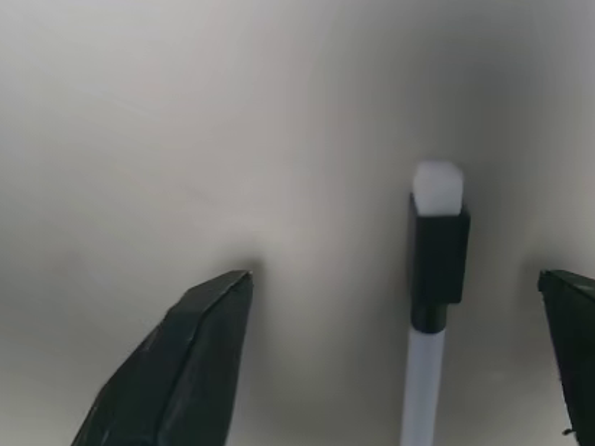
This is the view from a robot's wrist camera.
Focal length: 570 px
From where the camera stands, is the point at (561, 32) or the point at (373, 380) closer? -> the point at (561, 32)
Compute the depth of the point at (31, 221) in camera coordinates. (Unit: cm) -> 13.9 centimeters
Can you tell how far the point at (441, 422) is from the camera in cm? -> 17.0 centimeters
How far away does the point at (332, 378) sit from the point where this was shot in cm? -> 16.2 centimeters
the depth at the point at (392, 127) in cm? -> 12.2 centimeters
